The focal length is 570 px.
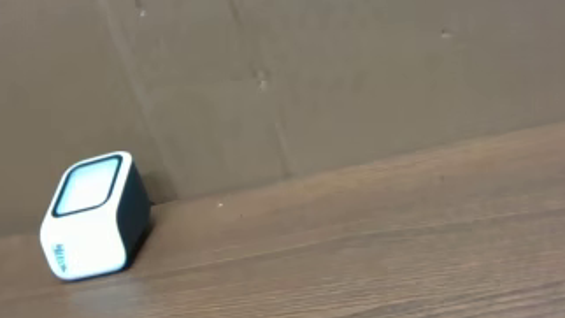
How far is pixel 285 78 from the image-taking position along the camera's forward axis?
2.017 feet

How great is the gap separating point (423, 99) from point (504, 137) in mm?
89

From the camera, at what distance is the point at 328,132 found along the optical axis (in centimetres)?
63.2

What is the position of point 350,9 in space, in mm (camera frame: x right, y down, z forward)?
(66, -146, 572)

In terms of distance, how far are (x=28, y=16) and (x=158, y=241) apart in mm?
293

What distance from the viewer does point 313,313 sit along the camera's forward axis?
414 millimetres

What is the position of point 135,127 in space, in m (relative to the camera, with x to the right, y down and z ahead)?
(-0.174, -0.037, 0.676)

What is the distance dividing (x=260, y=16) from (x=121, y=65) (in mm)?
172

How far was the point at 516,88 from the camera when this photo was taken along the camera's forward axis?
0.57 m

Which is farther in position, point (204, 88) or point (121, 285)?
point (204, 88)

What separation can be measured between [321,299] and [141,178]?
30.0cm

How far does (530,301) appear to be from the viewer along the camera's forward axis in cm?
35.8

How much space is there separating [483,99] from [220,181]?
0.31 m

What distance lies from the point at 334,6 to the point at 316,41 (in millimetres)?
39

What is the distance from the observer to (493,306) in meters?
0.36

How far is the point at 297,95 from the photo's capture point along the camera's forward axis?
2.033ft

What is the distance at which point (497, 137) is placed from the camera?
586mm

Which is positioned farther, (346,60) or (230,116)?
(230,116)

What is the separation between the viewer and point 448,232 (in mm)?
455

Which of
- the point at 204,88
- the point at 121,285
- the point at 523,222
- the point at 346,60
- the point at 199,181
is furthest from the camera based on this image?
the point at 199,181

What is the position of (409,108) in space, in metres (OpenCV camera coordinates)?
(0.132, -0.052, 0.602)

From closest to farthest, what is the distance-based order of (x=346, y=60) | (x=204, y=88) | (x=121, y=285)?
1. (x=121, y=285)
2. (x=346, y=60)
3. (x=204, y=88)

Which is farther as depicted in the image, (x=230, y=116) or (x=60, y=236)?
(x=230, y=116)
